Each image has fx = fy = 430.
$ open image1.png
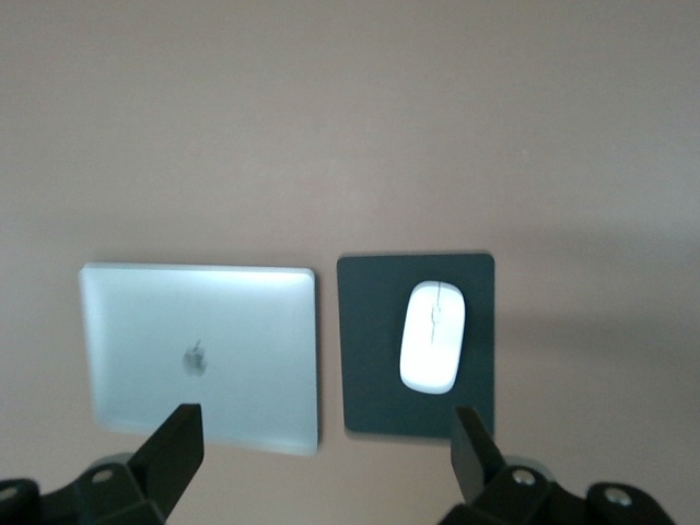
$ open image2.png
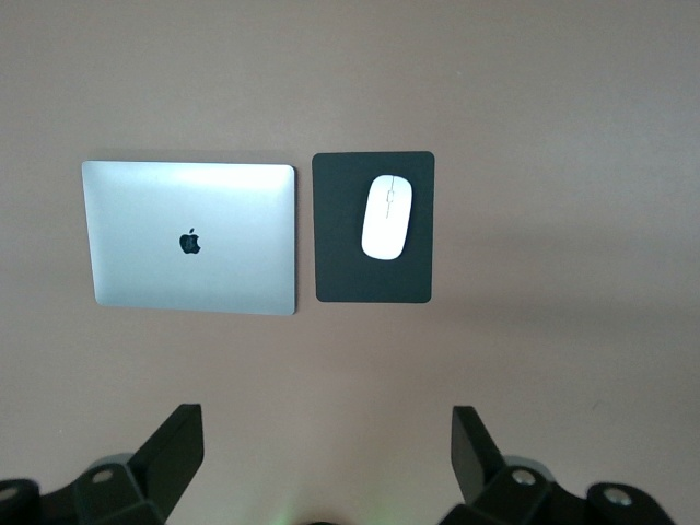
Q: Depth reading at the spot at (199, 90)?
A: 56 centimetres
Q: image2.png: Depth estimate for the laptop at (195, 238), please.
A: 60 centimetres
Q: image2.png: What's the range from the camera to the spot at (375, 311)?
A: 61 centimetres
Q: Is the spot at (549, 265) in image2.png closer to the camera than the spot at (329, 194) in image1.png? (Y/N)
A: N
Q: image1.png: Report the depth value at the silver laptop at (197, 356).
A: 50 centimetres
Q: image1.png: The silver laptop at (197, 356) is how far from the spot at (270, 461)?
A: 15 centimetres
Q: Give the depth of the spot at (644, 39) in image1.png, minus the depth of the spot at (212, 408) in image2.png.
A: -29 centimetres
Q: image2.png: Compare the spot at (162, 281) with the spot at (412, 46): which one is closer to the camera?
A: The spot at (412, 46)
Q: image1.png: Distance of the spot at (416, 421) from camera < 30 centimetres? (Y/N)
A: N
